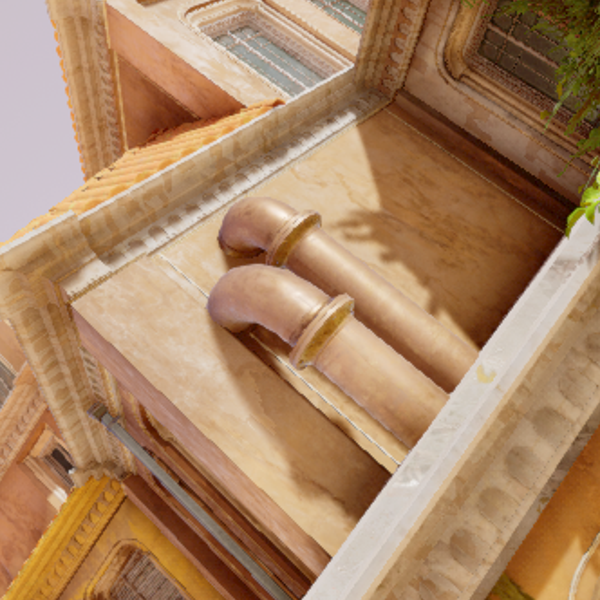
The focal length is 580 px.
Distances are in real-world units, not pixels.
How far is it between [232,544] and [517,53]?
23.6 feet

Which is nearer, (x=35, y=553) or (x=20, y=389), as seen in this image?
(x=35, y=553)

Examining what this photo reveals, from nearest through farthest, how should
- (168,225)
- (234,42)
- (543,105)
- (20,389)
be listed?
(168,225), (543,105), (234,42), (20,389)

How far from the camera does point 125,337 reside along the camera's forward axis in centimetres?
577

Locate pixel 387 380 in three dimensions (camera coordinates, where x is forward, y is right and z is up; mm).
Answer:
(4683, 715, -603)

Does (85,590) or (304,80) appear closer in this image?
(304,80)

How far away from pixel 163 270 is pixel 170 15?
4.74 meters

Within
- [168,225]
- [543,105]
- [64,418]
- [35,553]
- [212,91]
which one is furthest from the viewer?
[35,553]

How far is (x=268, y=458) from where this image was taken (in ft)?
17.5

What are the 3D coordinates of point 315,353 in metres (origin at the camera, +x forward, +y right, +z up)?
(4.91, 0.16, -0.40)

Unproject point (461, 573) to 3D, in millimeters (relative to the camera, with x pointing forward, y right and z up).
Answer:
(3007, 814, -1308)

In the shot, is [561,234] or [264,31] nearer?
[561,234]

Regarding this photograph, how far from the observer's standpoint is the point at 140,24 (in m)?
8.14

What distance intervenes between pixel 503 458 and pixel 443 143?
5.96 meters

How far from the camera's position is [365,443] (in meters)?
5.67

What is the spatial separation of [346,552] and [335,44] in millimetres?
7978

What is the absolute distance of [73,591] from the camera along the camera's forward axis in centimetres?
1187

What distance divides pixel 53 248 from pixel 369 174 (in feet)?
12.2

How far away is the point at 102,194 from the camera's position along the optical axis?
6295 mm

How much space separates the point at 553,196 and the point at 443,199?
158 centimetres

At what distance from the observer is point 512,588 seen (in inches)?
122

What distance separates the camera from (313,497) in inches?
205

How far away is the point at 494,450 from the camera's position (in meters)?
3.00
